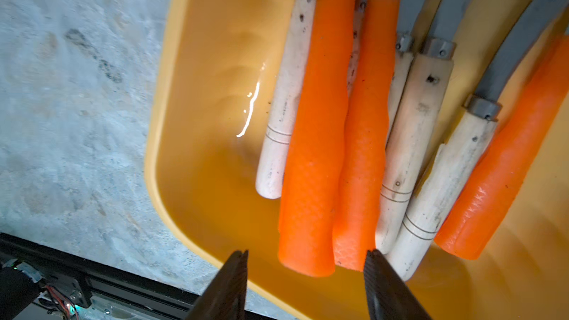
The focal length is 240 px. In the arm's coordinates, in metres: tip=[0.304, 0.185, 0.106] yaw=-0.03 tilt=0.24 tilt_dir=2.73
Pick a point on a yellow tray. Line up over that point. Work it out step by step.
Yellow tray: at (549, 287)
Going straight down, the gripper lands at: (316, 206)
Error right in the picture ~ 0.139 m
Error up in the picture ~ -0.055 m
Picture right, in the arm's axes = (cos(yaw), sin(yaw)) = (cos(-0.03), sin(-0.03)) = (1.000, -0.030)
Picture up, in the arm's axes = (-sin(yaw), cos(yaw)) = (0.030, 1.000)
Move = error right * picture right + error up * picture up = 0.139 * (1.000, -0.030) + (-0.055) * (0.030, 1.000) = (0.137, -0.059) m
New position = tip + move = (0.304, 0.185) + (0.137, -0.059) = (0.441, 0.126) m
Length of the move = sqrt(0.137**2 + (-0.059)**2) = 0.149 m
Lined up before moving (within 0.02 m)? 0.149 >= 0.02, so no
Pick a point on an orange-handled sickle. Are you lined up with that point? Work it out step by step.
Orange-handled sickle: at (357, 211)
Going straight down, the gripper lands at: (316, 206)
Error right in the picture ~ 0.021 m
Error up in the picture ~ -0.012 m
Picture right, in the arm's axes = (cos(yaw), sin(yaw)) = (cos(-0.03), sin(-0.03)) = (1.000, -0.030)
Picture up, in the arm's axes = (-sin(yaw), cos(yaw)) = (0.030, 1.000)
Move = error right * picture right + error up * picture up = 0.021 * (1.000, -0.030) + (-0.012) * (0.030, 1.000) = (0.021, -0.013) m
New position = tip + move = (0.304, 0.185) + (0.021, -0.013) = (0.325, 0.172) m
Length of the move = sqrt(0.021**2 + (-0.013)**2) = 0.025 m
Lined up (within 0.02 m)? 0.025 >= 0.02, so no
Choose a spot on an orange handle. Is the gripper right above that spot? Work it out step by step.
Orange handle: at (497, 177)
Going straight down, the gripper lands at: (316, 206)
Error right in the picture ~ 0.105 m
Error up in the picture ~ 0.000 m
Picture right, in the arm's axes = (cos(yaw), sin(yaw)) = (cos(-0.03), sin(-0.03)) = (1.000, -0.030)
Picture up, in the arm's axes = (-sin(yaw), cos(yaw)) = (0.030, 1.000)
Move = error right * picture right + error up * picture up = 0.105 * (1.000, -0.030) + 0.000 * (0.030, 1.000) = (0.105, -0.003) m
New position = tip + move = (0.304, 0.185) + (0.105, -0.003) = (0.409, 0.182) m
Length of the move = sqrt(0.105**2 + (-0.003)**2) = 0.105 m
Lined up (within 0.02 m)? 0.105 >= 0.02, so no
